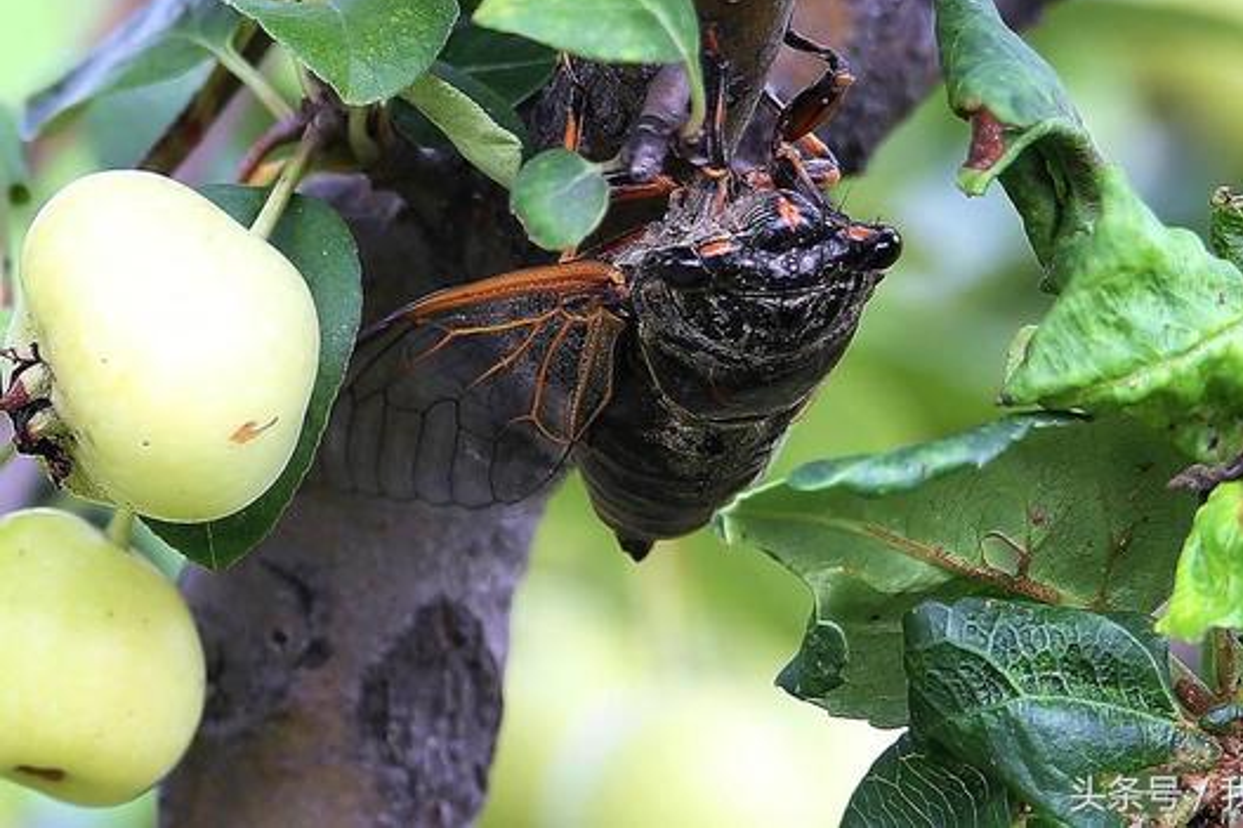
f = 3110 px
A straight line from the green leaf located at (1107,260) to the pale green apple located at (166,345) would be 7.3cm long.
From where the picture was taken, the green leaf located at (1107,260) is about 23.3cm away.
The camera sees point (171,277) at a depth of 24.3cm.
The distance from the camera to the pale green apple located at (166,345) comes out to 24.3cm.
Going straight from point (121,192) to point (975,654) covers 7.6cm.
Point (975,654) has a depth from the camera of 24.1cm.
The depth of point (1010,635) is 24.2cm.
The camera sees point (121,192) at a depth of 24.6cm.
